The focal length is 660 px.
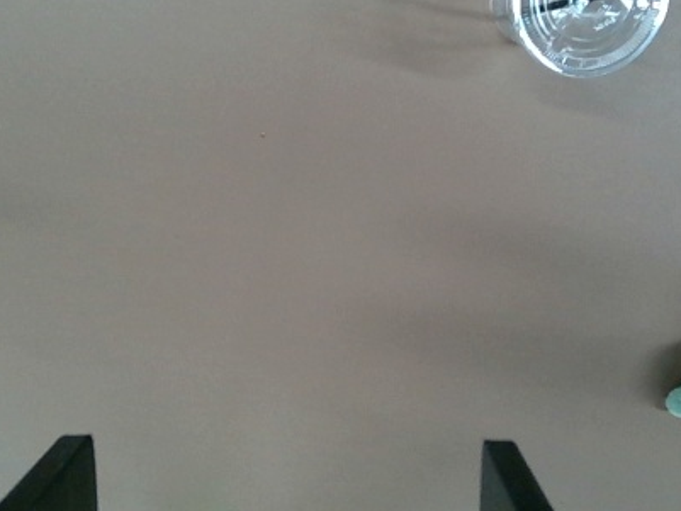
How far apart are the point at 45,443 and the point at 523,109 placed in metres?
0.56

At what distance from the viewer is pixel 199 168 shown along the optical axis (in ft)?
1.88

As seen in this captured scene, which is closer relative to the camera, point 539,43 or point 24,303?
point 539,43

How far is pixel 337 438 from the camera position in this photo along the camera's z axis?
0.67m

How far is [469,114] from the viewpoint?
1.837ft

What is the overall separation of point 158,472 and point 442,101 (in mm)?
462

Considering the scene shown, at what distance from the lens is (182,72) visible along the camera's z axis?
0.55 meters

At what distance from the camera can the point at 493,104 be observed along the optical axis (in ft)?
1.83

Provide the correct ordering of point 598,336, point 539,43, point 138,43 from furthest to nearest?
point 598,336, point 138,43, point 539,43

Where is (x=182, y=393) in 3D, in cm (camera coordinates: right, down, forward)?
(-15.4, 13.3, 64.8)

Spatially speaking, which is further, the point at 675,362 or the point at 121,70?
the point at 675,362

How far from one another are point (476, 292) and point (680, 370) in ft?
0.72

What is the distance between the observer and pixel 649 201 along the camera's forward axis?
23.11 inches

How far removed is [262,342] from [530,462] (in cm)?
30.0

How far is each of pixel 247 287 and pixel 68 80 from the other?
0.780 feet

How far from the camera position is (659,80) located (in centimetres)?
55.1

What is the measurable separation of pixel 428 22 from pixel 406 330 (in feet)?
0.92

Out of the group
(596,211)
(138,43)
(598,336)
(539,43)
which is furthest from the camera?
(598,336)

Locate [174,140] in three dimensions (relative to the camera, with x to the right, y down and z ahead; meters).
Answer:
(-0.144, -0.101, 0.565)

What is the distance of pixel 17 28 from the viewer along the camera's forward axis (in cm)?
53.2

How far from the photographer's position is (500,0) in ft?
1.73

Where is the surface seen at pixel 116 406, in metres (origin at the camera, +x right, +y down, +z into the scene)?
(-0.220, 0.148, 0.653)

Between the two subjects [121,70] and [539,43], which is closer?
[539,43]
